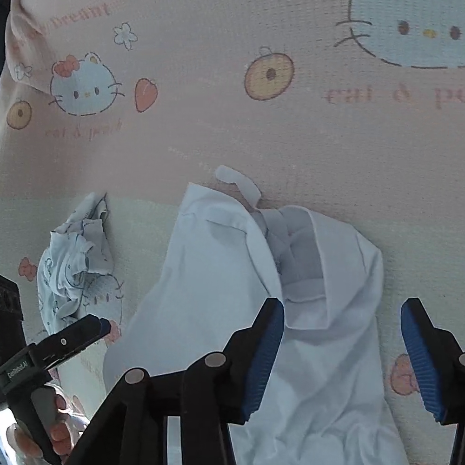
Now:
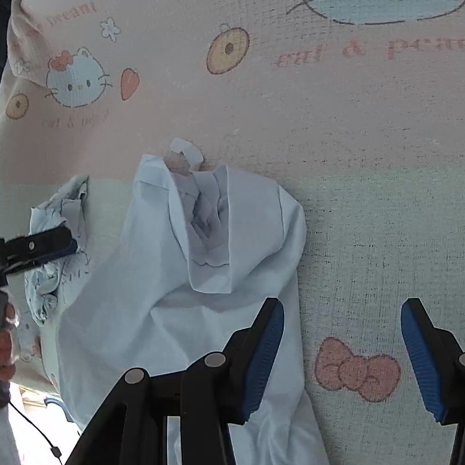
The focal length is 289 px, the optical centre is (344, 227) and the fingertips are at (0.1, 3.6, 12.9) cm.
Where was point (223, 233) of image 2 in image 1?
[300, 270]
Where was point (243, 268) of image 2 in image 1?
[338, 306]
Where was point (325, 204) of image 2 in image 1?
[395, 247]
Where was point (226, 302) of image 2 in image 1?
[320, 337]
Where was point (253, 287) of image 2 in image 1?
[345, 322]
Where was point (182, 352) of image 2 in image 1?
[284, 383]
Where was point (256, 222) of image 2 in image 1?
[344, 264]
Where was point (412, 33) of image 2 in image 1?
[454, 81]
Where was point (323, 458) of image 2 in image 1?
[402, 449]
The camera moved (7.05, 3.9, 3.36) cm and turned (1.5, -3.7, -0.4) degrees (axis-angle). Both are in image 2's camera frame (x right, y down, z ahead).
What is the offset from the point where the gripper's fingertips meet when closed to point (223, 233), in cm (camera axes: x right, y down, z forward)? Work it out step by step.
In image 1: (300, 270)
Lens distortion: too large to triangulate
Depth ≈ 21.1 cm
Right of the camera ≈ -9.5 cm
Down from the camera ≈ 0.5 cm
From the fingertips = (right, down, depth) − fingertips = (-9.5, 0.5, 21.1) − (0.1, 3.6, 12.9) = (-9.6, -3.1, 8.2) cm
Would closing now pinch that exact spot? no
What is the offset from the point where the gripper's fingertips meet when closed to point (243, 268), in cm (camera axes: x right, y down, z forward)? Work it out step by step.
In image 1: (338, 306)
Lens distortion: small
With the camera's turn undone = (338, 306) rotated by (-1.5, 3.7, 0.4) degrees = (356, 314)
Parallax in x = 356 − 243 = 113 px
Pixels from centre = 356 − 344 = 12 px
Depth = (focal length × move right − pixels from centre × move ahead) ÷ parallax = (289 × 7.05 − 12 × 3.36) ÷ 113 = (2037.45 − 40.32) ÷ 113 = 1997.13 ÷ 113 = 17.7 cm
Right of the camera ≈ -6.5 cm
Down from the camera ≈ 2.7 cm
From the fingertips = (right, down, depth) − fingertips = (-6.5, 2.7, 17.7) − (0.1, 3.6, 12.9) = (-6.6, -0.9, 4.8) cm
Would closing now pinch that exact spot? no
